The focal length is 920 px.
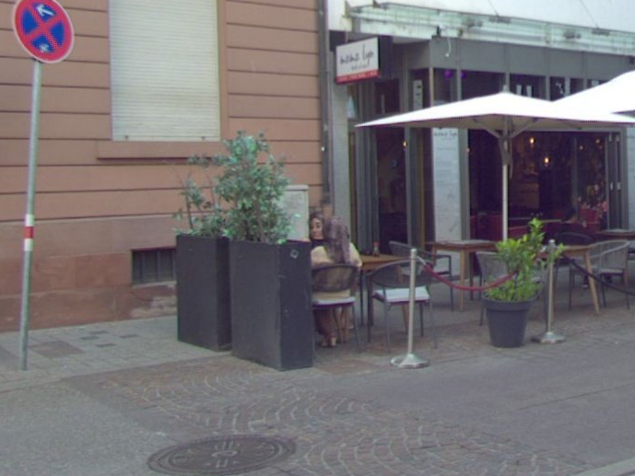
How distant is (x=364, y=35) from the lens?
12.3m

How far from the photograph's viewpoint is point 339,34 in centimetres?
1185

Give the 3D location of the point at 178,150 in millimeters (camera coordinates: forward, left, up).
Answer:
(10881, 1503, 970)

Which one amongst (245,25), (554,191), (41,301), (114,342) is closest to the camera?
(114,342)

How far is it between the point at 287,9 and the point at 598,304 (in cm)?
518

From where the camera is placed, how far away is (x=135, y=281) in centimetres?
1095

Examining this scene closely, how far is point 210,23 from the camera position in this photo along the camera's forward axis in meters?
11.3

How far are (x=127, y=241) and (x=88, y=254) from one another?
42 centimetres

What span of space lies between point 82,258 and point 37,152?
116cm

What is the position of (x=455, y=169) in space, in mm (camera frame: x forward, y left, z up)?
(12889, -1949, 936)

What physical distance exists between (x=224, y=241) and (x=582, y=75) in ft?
25.7

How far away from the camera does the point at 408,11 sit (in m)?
12.4

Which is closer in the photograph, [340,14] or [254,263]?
[254,263]

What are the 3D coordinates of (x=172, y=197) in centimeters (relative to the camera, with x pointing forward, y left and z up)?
(1092, 157, 45)

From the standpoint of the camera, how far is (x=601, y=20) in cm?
1425

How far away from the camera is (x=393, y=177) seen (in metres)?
14.5

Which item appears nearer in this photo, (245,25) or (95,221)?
(95,221)

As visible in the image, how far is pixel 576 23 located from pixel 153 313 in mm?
7778

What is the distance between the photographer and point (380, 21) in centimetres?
1220

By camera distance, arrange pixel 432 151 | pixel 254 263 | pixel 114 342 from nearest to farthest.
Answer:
pixel 254 263 < pixel 114 342 < pixel 432 151

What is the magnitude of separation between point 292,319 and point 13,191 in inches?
155

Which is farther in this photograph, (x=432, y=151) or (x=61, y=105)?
(x=432, y=151)

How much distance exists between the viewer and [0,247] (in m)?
10.0
